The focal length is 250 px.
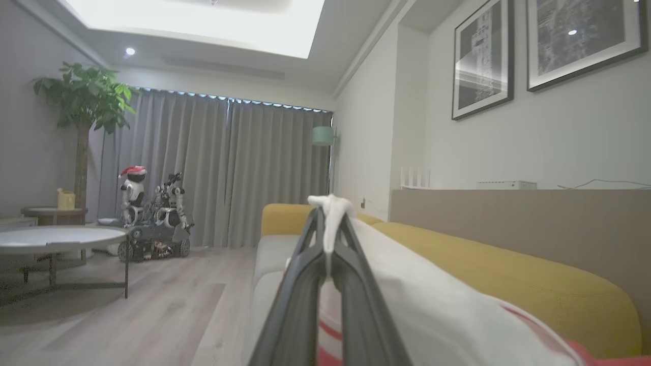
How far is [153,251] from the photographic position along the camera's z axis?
2631 millimetres

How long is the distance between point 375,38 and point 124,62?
127.44 inches

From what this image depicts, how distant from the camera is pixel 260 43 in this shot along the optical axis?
2.721 metres

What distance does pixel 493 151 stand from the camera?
1314mm

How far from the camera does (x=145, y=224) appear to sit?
107.30 inches

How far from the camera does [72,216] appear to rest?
212.7 centimetres

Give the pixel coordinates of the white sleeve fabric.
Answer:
[407,305]

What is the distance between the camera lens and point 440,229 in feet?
4.239

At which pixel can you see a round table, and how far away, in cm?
[61,239], 139.8 cm

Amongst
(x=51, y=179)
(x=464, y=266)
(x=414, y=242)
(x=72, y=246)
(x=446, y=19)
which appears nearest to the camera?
(x=464, y=266)

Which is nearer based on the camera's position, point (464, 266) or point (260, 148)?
point (464, 266)

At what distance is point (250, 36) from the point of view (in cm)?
262.0

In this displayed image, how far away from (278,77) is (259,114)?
581 mm

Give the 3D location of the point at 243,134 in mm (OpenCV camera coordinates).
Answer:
(-1166, -846, 3530)

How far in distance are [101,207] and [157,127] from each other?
4.031 ft

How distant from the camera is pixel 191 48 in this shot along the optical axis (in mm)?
2815

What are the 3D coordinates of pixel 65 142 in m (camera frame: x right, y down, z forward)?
(-2.614, -0.516, 2.381)

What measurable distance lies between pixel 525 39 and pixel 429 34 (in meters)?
0.958

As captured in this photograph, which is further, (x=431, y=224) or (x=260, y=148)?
(x=260, y=148)
